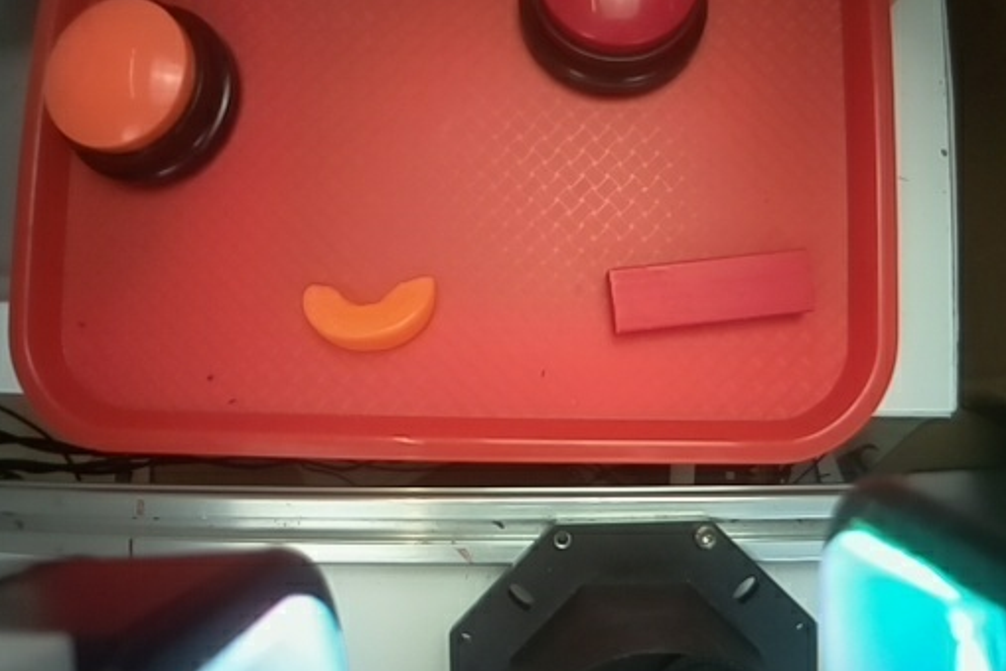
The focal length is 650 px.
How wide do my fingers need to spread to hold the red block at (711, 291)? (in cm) Something like 2.8 cm.
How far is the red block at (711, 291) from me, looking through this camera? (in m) Its depth is about 0.286 m.
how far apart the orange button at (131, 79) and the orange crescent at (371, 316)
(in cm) Best guess: 14.3 cm.
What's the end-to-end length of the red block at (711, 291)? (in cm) Around 9.0 cm, longest side.
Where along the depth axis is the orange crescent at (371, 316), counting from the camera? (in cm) Close to 28.4 cm.
